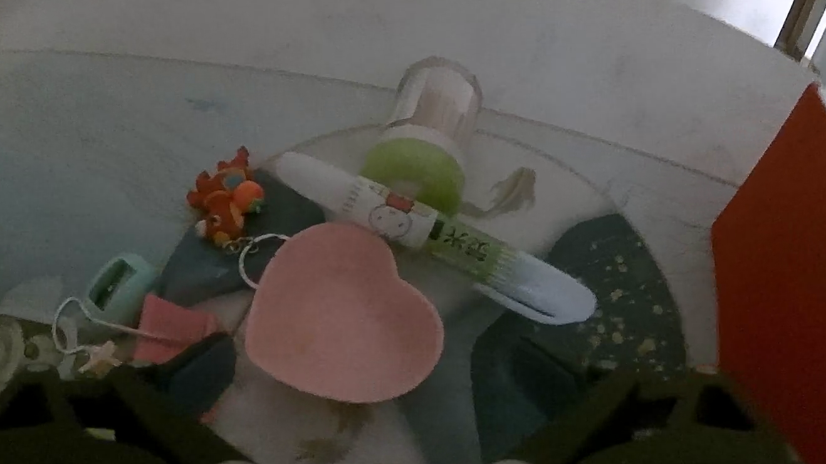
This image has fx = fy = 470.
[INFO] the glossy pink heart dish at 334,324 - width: 7.2 cm
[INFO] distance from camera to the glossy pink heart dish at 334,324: 16.6 cm
